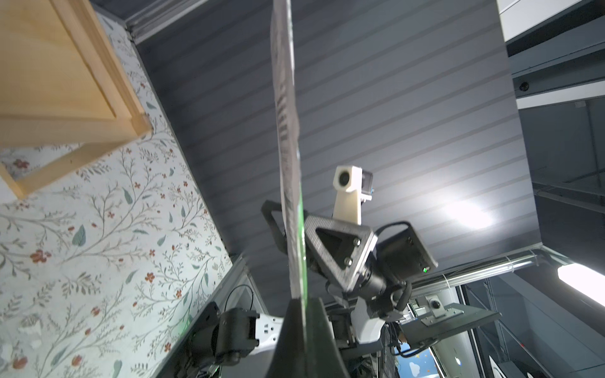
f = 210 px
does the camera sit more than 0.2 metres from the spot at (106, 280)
Yes.
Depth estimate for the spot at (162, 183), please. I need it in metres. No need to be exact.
0.52 metres.
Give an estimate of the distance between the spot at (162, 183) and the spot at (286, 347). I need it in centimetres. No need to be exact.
56 centimetres.
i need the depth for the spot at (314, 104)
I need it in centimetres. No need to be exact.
61 centimetres.
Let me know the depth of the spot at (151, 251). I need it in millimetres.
435 millimetres.
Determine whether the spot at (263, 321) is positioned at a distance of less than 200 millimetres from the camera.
No.
